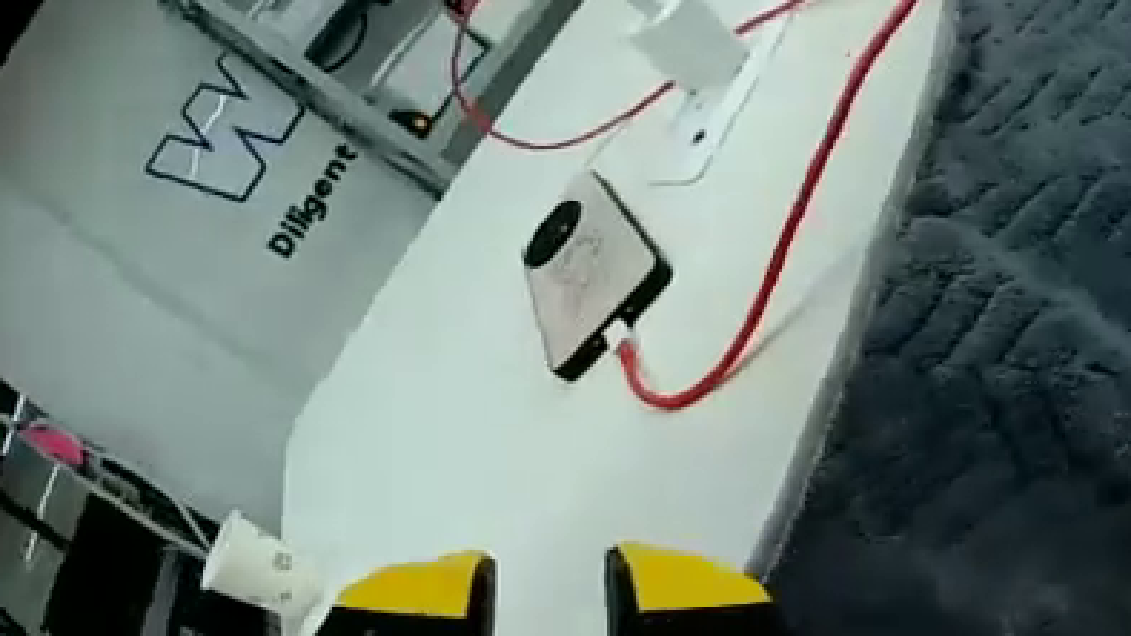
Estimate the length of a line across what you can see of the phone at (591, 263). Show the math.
Real size ≈ 8.2 cm
Edge pixels: (536, 319), (637, 218)
Size in the image = √((637 − 536)² + (319 − 218)²) = 143 px
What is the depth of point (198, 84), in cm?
210.0
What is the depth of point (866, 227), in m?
0.192
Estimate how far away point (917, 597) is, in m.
0.104
